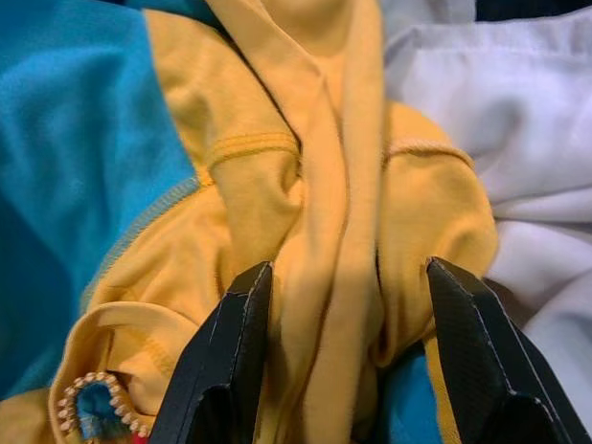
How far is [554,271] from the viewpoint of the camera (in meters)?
0.106

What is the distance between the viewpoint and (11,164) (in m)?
0.118

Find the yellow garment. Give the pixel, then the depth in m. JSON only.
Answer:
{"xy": [337, 204], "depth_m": 0.099}

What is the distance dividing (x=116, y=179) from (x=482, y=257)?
0.370 ft

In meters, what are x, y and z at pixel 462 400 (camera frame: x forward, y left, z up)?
(0.080, -0.034, -0.037)

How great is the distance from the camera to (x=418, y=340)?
0.110m

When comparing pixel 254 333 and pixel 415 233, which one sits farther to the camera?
pixel 415 233

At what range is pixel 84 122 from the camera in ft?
0.408

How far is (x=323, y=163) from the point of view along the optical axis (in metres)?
0.104

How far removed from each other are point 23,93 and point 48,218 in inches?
1.46

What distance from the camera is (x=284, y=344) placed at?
0.093 meters

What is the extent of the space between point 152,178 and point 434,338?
9.7 cm

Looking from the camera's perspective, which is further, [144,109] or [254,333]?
[144,109]

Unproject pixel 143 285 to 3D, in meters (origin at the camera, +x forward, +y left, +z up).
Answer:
(0.117, 0.045, -0.019)

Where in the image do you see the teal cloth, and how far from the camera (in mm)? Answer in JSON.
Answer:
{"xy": [69, 147], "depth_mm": 122}

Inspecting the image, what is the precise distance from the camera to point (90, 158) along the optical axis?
12.5 centimetres

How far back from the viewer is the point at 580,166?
0.108 m

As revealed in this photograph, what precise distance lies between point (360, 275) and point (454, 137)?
6.1 centimetres
